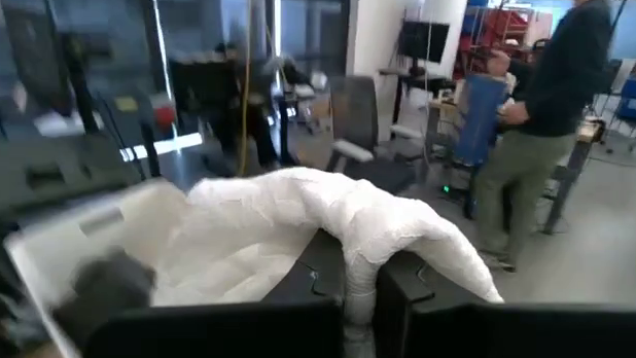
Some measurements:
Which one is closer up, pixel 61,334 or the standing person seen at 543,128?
Pixel 61,334, by the look of it.
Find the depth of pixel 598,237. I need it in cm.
Looks like 265.9 cm.
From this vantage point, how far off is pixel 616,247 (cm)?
Looks like 254.3 cm.
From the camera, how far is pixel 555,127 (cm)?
Around 148.9 cm.
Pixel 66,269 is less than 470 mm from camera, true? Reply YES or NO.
NO.
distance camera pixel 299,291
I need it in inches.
Depth: 2.4 in.
